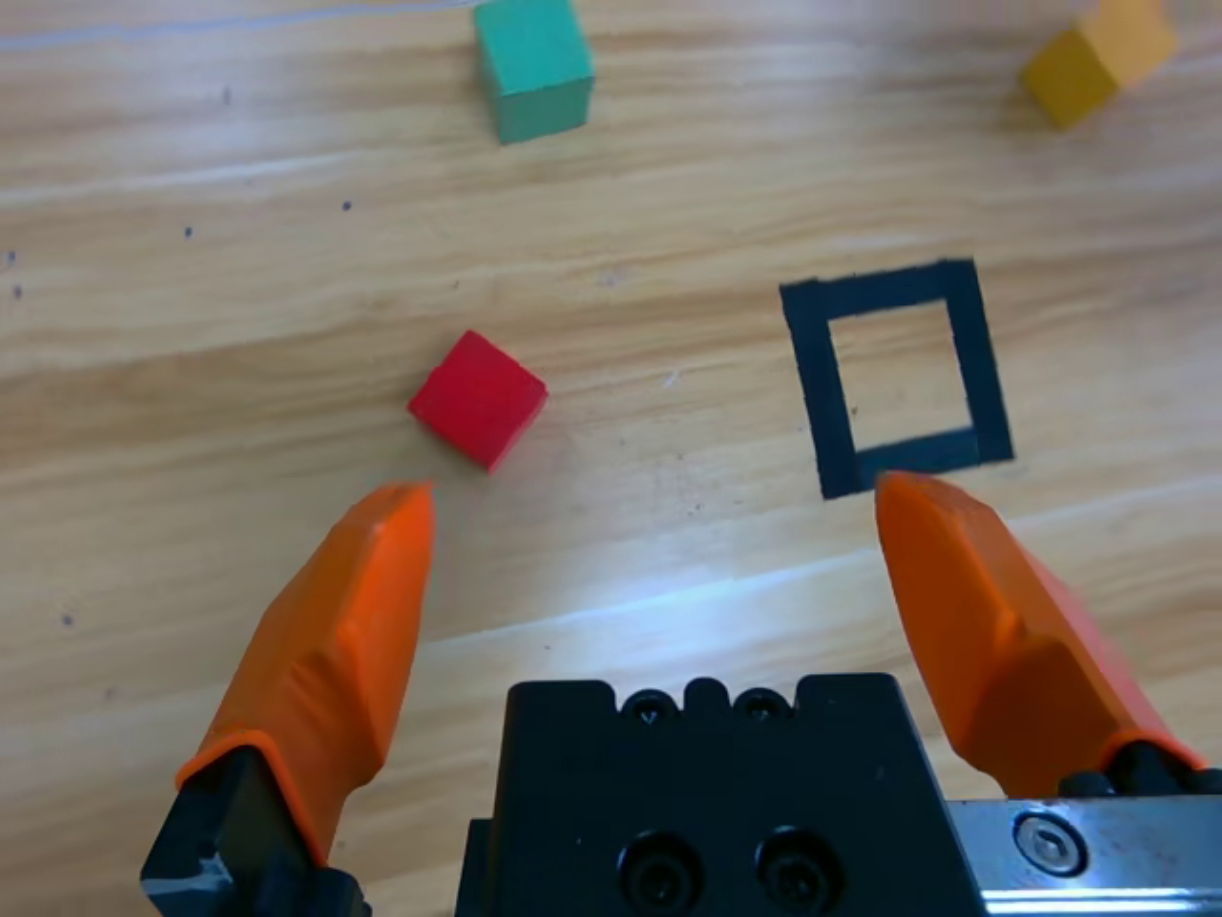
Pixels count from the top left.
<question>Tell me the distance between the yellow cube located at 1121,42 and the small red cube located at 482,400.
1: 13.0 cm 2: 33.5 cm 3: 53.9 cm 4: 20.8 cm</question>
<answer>2</answer>
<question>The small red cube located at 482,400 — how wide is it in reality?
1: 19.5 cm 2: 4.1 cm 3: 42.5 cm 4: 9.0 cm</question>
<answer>2</answer>
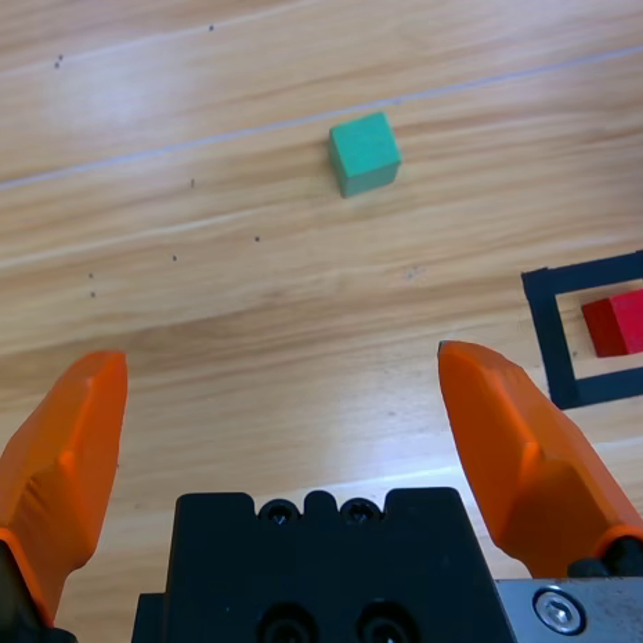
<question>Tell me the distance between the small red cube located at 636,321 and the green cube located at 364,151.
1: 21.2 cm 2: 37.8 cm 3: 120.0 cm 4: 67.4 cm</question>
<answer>1</answer>
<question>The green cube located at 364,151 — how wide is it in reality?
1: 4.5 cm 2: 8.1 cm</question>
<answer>1</answer>
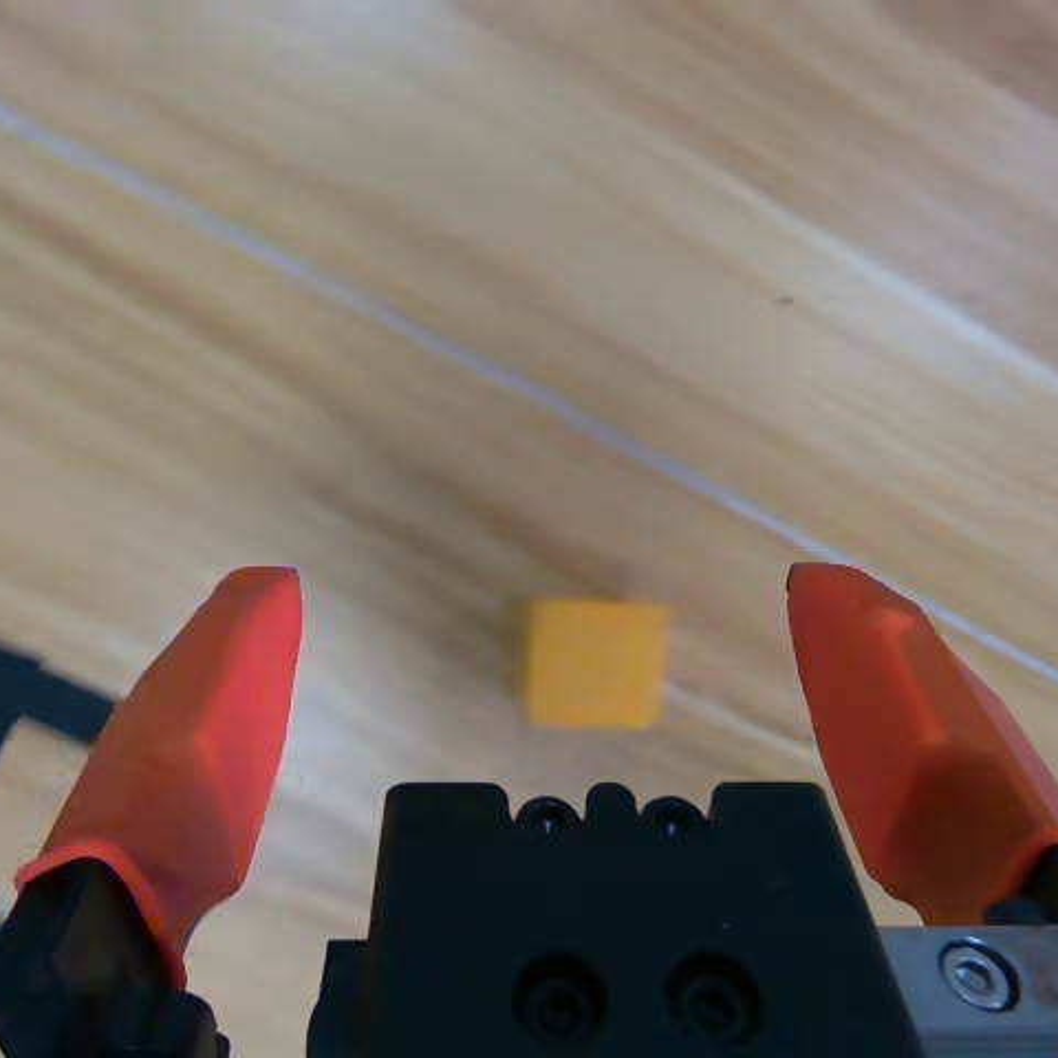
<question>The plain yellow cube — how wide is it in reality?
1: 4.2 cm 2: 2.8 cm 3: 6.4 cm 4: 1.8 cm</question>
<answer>1</answer>
